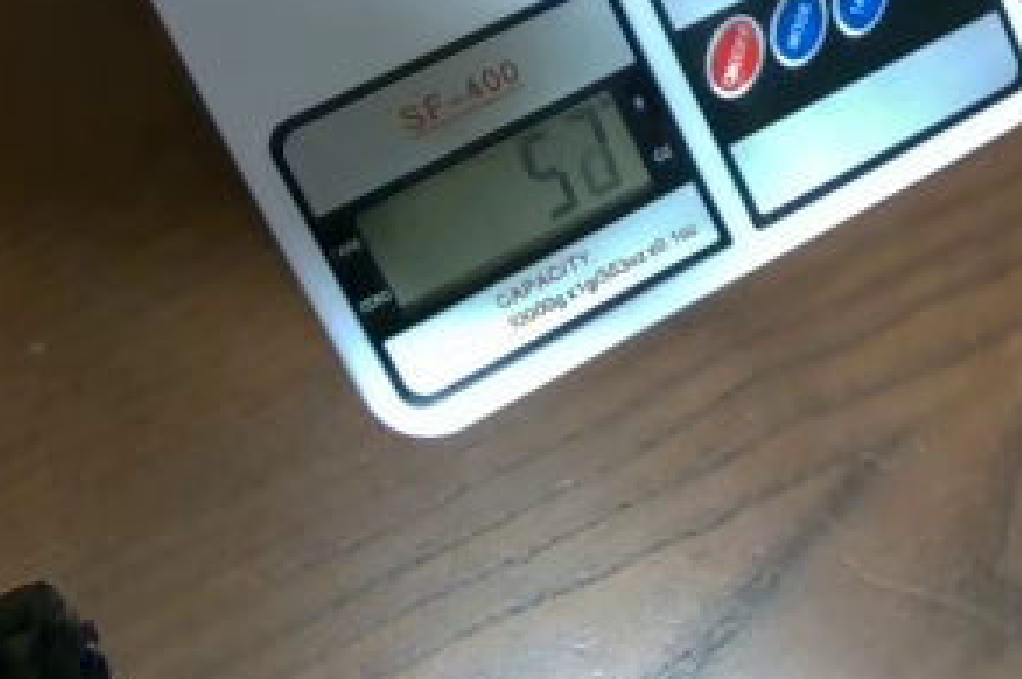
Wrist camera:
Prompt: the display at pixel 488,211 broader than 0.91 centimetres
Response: yep

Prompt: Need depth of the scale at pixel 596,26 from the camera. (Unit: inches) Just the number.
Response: 8.2

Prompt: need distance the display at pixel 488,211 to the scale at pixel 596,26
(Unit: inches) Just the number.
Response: 1.5

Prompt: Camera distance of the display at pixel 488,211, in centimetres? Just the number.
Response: 20.4

